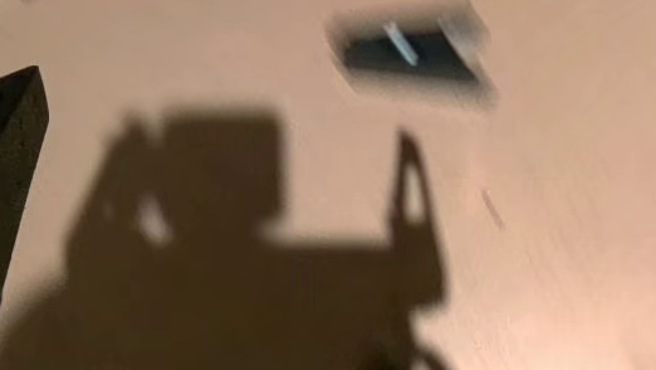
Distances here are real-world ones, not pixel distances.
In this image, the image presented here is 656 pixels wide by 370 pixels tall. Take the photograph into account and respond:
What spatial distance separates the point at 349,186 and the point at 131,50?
0.117 metres

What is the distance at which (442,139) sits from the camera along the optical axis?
1.098ft

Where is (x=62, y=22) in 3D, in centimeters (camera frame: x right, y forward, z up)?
(-12.2, 36.7, 7.5)

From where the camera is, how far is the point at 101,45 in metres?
0.361

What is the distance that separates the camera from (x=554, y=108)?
0.334m

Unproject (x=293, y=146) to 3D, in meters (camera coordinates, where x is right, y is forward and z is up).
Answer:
(-0.015, 0.339, 0.016)

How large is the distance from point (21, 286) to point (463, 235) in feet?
0.586

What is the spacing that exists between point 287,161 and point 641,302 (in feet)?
0.476

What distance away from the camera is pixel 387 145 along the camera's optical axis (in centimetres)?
33.6

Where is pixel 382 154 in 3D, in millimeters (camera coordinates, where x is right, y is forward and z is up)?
(22, 335, 13)

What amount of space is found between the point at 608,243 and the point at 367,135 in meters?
0.102

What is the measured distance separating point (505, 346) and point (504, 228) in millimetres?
45

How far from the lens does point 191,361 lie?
0.317 metres

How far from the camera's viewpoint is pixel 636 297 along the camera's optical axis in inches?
12.20

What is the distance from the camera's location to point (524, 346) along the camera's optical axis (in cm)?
30.8

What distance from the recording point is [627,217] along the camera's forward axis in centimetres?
31.9

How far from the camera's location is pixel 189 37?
1.176ft

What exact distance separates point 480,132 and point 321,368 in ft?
0.369
